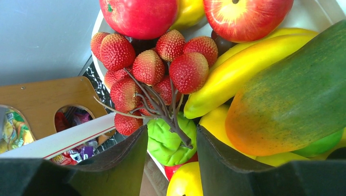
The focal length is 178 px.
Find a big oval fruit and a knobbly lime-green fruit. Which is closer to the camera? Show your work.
Big oval fruit: at (293, 101), depth ≈ 11.2 cm
Knobbly lime-green fruit: at (167, 141), depth ≈ 19.7 cm
Comparison: 11.2 < 19.7
Closer: big oval fruit
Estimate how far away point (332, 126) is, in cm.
11.1
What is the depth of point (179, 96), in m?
0.196
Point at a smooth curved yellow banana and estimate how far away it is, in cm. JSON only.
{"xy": [252, 61], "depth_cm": 15.5}
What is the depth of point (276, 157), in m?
0.166
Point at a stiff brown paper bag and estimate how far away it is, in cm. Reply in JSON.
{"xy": [45, 96], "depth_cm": 40.7}
